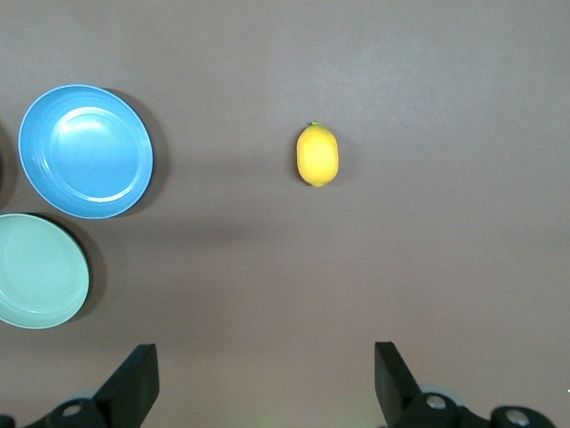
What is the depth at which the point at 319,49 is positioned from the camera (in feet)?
1.730

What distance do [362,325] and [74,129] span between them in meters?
0.552

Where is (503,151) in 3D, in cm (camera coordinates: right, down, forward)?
(33.3, -9.5, 55.2)

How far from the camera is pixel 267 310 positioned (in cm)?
62.6

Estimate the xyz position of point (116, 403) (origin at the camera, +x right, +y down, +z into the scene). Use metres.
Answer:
(-0.053, 0.059, 0.115)

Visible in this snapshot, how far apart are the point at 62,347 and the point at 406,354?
60.6 cm

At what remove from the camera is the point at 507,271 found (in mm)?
596

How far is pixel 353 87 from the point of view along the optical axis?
1.764ft

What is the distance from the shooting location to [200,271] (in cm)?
61.4

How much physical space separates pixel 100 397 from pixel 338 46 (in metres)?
0.524

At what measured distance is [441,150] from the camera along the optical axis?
1.820 ft

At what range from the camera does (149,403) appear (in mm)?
139

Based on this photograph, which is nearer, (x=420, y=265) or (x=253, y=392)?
(x=420, y=265)

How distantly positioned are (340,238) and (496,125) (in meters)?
0.289

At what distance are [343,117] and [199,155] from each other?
0.226m

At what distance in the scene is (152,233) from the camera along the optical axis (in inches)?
23.68

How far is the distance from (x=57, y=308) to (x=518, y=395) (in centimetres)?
82.0

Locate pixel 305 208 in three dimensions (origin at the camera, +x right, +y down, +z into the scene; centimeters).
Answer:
(3.2, -0.8, 58.3)

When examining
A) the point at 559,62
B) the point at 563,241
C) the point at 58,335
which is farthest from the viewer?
the point at 58,335

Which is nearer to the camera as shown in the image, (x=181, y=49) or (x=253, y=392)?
(x=181, y=49)

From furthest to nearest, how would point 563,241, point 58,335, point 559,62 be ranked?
point 58,335 → point 563,241 → point 559,62

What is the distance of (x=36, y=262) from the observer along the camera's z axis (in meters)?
0.610

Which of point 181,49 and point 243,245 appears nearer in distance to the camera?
point 181,49
